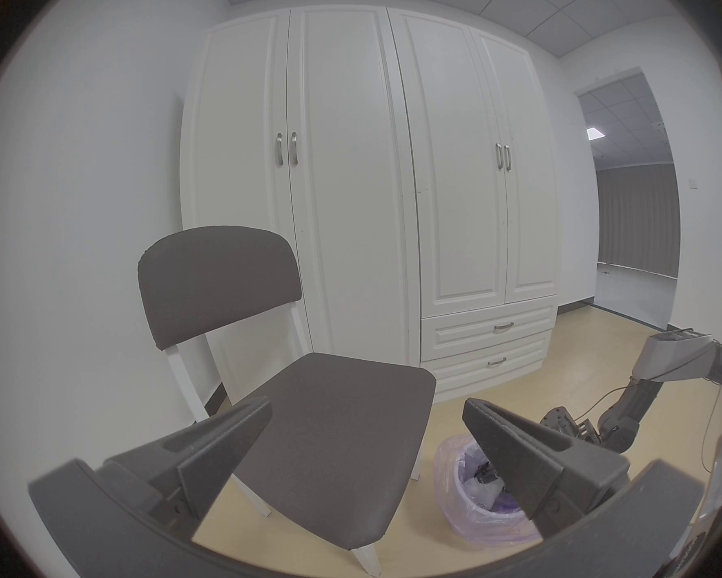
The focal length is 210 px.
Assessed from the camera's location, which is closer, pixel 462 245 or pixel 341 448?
pixel 341 448

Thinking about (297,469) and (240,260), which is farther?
(240,260)

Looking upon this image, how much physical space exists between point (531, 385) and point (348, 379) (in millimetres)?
1020

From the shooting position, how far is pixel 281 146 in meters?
0.563

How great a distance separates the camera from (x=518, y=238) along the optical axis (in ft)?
2.427

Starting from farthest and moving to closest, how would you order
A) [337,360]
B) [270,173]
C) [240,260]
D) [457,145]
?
[457,145], [270,173], [337,360], [240,260]

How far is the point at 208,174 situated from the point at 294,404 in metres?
0.727

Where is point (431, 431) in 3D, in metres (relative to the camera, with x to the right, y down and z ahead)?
(0.280, 0.568, 0.717)

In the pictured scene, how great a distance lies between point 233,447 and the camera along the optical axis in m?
0.059

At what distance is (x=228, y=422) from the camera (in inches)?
2.44

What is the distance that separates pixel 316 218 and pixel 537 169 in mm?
961

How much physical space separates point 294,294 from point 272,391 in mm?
256

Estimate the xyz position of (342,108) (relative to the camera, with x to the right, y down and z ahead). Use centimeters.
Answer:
(-6.3, -58.7, 56.3)

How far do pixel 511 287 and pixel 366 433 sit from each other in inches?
32.75

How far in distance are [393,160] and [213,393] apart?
1262 mm

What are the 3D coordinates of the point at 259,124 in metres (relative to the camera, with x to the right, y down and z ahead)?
(-0.324, -0.529, 0.540)

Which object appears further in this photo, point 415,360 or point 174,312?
point 415,360

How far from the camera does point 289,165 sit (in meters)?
0.585

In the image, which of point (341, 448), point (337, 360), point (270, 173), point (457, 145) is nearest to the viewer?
point (341, 448)

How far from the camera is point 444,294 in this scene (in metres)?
0.744

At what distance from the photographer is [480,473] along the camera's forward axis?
38.3 centimetres

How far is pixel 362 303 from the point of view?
0.709 metres

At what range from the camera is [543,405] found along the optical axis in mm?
686
